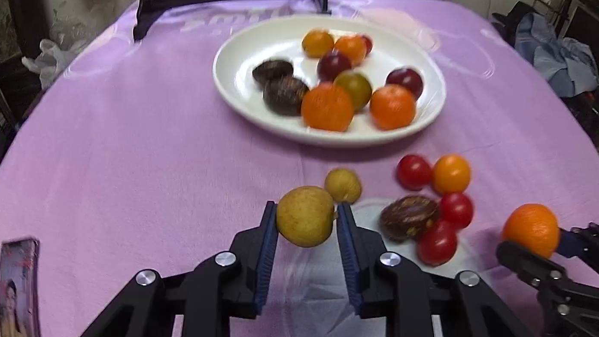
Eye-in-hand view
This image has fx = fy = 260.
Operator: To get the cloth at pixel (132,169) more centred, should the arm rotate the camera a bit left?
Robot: Yes
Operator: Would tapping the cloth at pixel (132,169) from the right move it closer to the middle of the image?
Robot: No
